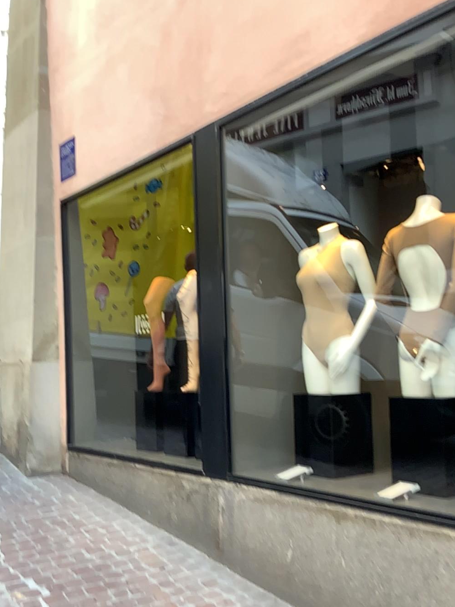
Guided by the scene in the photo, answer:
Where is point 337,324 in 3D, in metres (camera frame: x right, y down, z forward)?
(0.53, 0.10, 3.52)

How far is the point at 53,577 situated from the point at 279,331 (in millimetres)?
1676

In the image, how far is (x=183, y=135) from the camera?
4.00m

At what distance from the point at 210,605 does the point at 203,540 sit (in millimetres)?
645

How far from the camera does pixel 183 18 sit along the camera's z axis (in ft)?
13.2

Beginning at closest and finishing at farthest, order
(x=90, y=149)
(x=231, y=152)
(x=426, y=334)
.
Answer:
(x=426, y=334), (x=231, y=152), (x=90, y=149)

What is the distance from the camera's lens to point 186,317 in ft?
12.2

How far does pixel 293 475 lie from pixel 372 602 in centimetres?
83

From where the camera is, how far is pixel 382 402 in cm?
391

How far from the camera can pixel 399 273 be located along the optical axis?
10.3 feet

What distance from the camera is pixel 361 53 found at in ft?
9.73

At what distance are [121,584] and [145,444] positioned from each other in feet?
3.64

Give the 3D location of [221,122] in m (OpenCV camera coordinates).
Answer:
(-0.03, -0.89, 3.66)

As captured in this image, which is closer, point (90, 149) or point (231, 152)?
point (231, 152)

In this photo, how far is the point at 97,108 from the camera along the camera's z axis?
4.86 m

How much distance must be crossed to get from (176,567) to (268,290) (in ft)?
4.91

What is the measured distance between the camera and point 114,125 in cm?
465

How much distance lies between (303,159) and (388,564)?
7.37 ft

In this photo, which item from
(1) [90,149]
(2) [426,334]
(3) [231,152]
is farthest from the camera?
(1) [90,149]

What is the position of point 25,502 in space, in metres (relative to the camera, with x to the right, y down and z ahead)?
(-1.26, 1.24, 4.43)

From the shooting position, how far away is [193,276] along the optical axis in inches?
146
